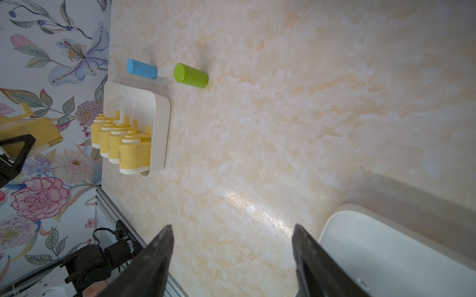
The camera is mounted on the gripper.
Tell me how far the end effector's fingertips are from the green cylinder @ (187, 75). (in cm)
I estimate 25.0cm.

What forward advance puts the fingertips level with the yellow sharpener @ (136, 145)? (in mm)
About 246mm along the axis.

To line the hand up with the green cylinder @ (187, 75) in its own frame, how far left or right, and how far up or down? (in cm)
It's 7.7cm left and 5.7cm up.

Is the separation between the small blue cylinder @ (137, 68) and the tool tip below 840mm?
yes

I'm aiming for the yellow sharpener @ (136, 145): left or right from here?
Going by the photo, left.

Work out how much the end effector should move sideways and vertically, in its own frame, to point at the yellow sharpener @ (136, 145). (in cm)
Go 20.5cm left and 7.4cm down.

